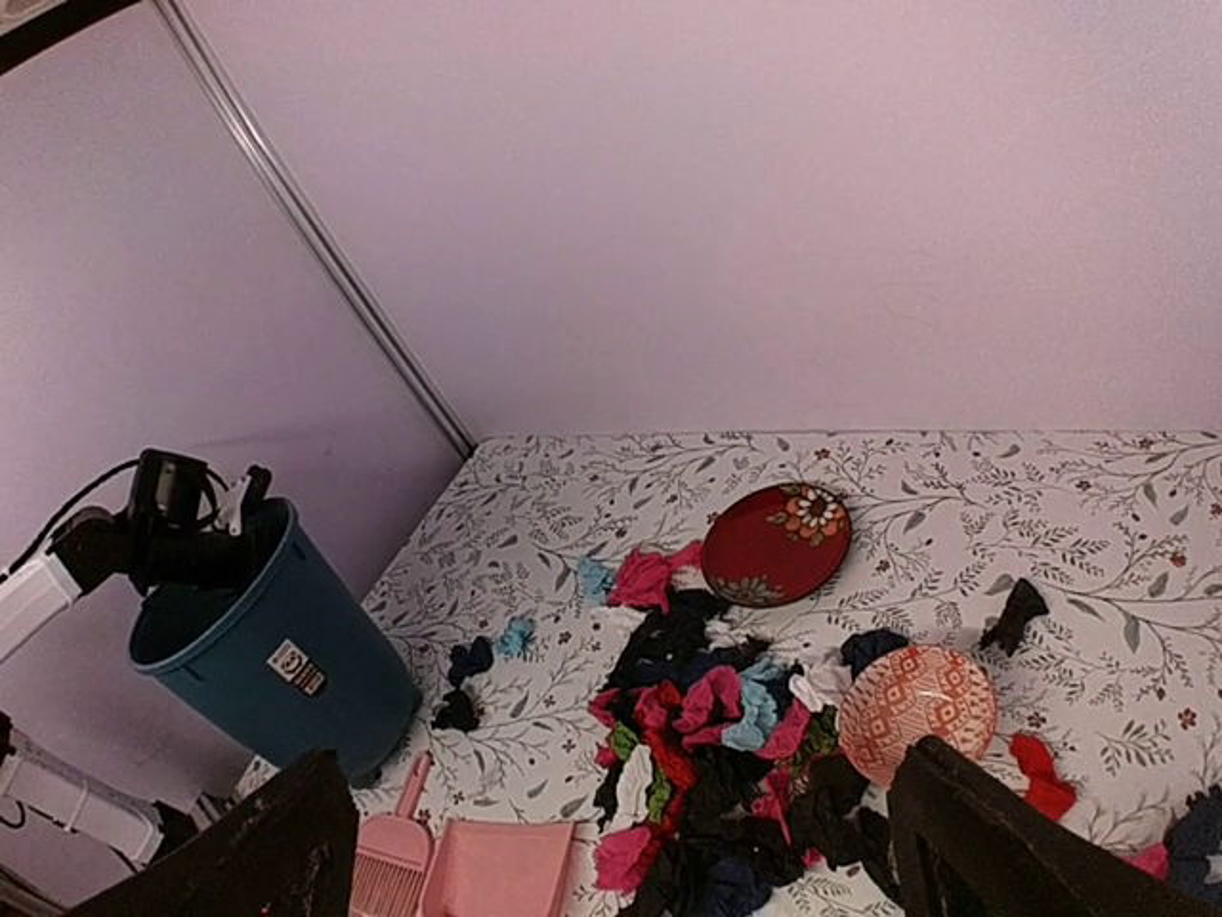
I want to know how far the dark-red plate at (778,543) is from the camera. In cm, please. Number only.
65.0

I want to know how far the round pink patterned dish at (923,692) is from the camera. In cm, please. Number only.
45.1

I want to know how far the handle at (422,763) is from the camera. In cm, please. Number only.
63.8

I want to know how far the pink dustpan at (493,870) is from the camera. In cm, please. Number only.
50.8

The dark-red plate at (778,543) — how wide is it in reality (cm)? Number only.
15.7

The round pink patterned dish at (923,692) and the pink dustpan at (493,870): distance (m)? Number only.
0.407

